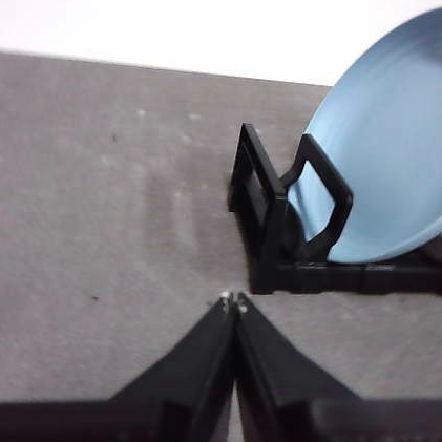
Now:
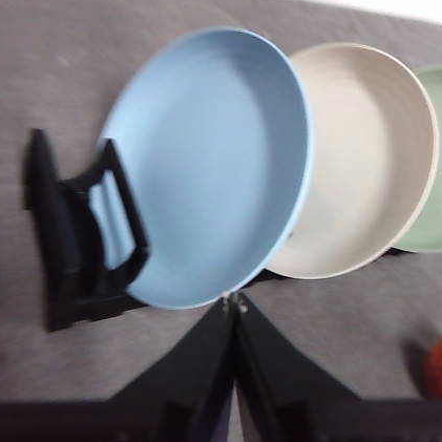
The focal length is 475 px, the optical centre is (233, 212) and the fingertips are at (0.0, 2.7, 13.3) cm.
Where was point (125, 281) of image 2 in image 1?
[327, 244]
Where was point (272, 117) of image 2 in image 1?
out of view
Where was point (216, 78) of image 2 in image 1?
[417, 65]
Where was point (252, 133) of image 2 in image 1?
out of view
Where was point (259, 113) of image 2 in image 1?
out of view
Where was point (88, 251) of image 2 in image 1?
[288, 225]
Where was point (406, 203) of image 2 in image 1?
out of view
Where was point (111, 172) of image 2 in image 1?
[308, 162]
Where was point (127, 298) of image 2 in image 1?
[328, 271]
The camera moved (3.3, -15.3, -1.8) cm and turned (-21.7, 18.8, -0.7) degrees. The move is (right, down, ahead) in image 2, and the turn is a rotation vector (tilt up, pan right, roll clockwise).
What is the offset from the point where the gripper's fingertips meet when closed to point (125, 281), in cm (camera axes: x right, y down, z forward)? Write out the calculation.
Same point in image 1: (327, 244)
Lens distortion: small
With the camera's turn undone = (327, 244) rotated by (21.7, -18.8, 0.7) degrees = (169, 58)
Shift in y = 58 - 281 = -223 px
Pixels from centre = 58 - 212 = -154 px
Depth = (focal length * move down - pixels from centre * move ahead) / shift = (475 * (-15.3) - (-154) * (-1.8)) / (-223) = (-7267.5 - 277.2) / (-223) = -7544.7 / (-223) = 33.8 cm
Right of the camera = (x - centre x) * depth / focal length = (125 - 233) * 33.8 / 475 = -7.7 cm
Down from the camera = (y - centre y) * depth / focal length = (281 - 212) * 33.8 / 475 = 4.9 cm
Offset = (right, down, depth) - fingertips = (-7.7, 4.9, 33.8) - (0.0, 2.7, 13.3) = (-7.7, 2.2, 20.5) cm
Would the fingertips close on that exact spot? no
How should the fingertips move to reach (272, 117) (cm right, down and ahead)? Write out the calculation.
Same point in image 1: out of view, so can't triangulate
Estimated depth: about 32.9 cm
Right of the camera = (x - centre x) * depth / focal length = (272 - 233) * 32.9 / 475 = 2.7 cm
Down from the camera = (y - centre y) * depth / focal length = (117 - 212) * 32.9 / 475 = -6.6 cm
Offset = (right, down, depth) - fingertips = (2.7, -6.6, 32.9) - (0.0, 2.7, 13.3) = (2.7, -9.3, 19.6) cm
Would the fingertips close on that exact spot? no
